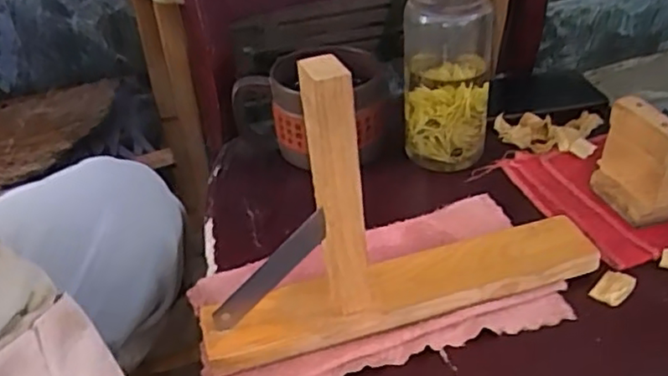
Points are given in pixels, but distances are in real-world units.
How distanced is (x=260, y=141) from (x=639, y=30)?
4.605ft

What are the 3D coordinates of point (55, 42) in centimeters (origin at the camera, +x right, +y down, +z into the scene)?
(-43.9, -23.0, 106.5)

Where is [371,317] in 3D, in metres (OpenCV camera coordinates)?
(0.024, 0.081, 0.404)

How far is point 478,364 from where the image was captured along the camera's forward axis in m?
0.390

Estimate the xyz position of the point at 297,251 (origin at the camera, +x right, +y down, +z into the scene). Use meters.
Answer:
(-0.022, 0.038, 0.390)

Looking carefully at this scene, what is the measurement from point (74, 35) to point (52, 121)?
0.795 feet

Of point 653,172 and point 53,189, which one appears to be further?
point 53,189

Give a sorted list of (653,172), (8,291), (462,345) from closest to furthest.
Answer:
(8,291) < (462,345) < (653,172)

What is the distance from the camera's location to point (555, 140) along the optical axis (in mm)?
575

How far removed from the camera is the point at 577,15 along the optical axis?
1.546 meters

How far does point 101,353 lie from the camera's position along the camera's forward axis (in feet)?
1.003

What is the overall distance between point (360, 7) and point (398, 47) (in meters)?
0.165

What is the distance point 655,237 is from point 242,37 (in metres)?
0.732

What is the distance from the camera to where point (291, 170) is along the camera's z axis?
581 millimetres

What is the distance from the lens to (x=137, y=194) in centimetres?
54.7

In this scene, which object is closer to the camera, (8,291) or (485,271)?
(8,291)

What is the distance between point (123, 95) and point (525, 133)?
2.194 ft

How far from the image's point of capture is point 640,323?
41.0cm

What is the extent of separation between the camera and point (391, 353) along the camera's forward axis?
40.1cm

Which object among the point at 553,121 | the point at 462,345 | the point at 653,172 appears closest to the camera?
the point at 462,345

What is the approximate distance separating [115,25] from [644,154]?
865 millimetres

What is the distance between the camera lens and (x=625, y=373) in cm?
38.0

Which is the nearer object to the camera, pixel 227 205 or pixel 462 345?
pixel 462 345
